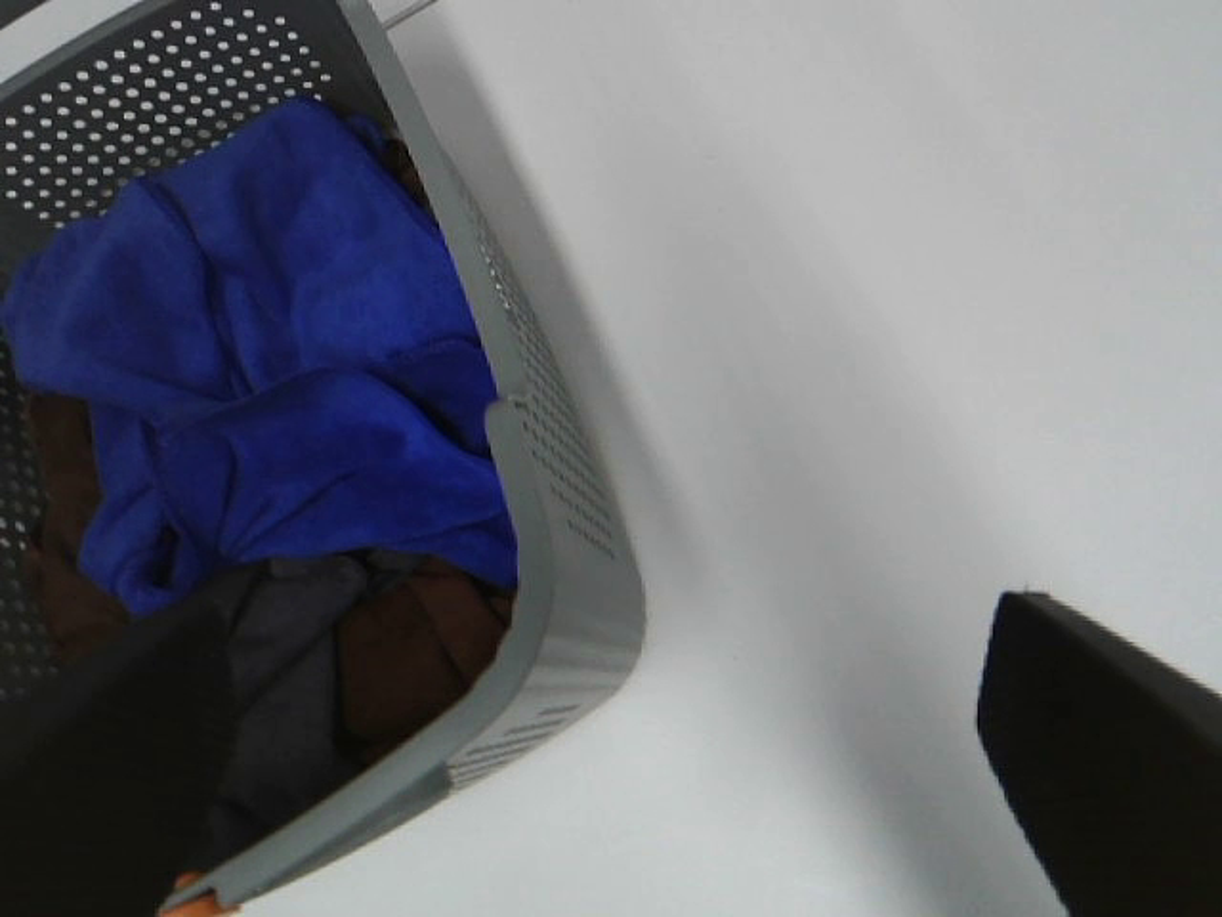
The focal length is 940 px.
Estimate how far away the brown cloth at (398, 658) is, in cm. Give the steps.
Real size ≈ 7.5 cm
Edge pixels: (342, 703), (490, 588)
Size in the image = √((490 - 342)² + (703 - 588)²) = 187 px
Distance = focal length × real size / size in the image = 940 × 7.5 / 187 = 37.7 cm
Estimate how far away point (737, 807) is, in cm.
39.4
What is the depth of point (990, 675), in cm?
12.1
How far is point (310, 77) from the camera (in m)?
0.495
